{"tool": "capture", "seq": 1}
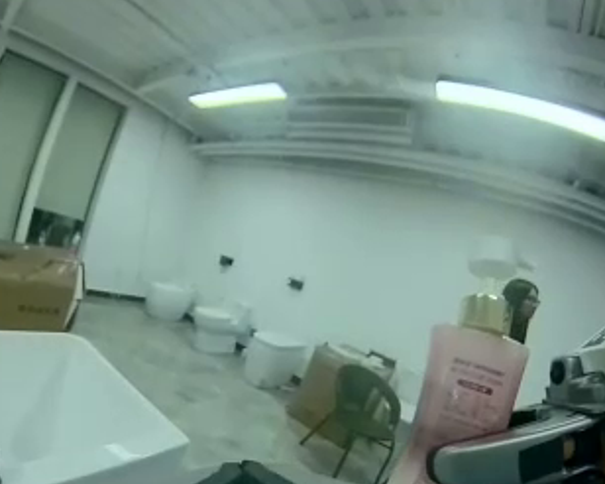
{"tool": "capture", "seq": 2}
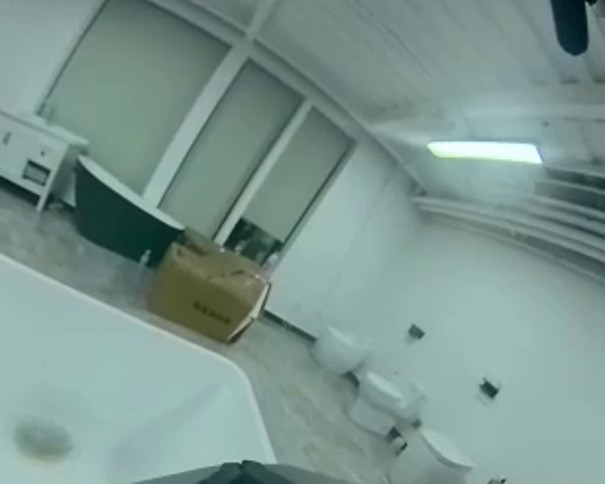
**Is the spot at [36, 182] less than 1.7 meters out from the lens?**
No

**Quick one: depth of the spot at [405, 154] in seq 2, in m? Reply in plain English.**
Maybe 3.96 meters.

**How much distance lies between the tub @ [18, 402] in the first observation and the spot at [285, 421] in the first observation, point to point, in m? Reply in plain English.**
roughly 1.89 meters

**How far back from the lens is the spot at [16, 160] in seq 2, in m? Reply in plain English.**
Around 2.10 meters.

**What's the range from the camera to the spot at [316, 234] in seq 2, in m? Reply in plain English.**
Somewhere near 4.01 meters.

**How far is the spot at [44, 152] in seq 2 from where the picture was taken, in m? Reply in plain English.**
Estimated at 2.20 meters.

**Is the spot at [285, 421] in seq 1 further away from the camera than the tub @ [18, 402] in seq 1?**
Yes

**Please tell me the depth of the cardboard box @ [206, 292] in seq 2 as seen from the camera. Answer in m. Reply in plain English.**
It's about 2.10 meters away.

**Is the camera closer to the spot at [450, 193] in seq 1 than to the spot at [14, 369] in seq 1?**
No

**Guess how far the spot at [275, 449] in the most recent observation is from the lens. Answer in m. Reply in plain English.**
About 1.44 meters.

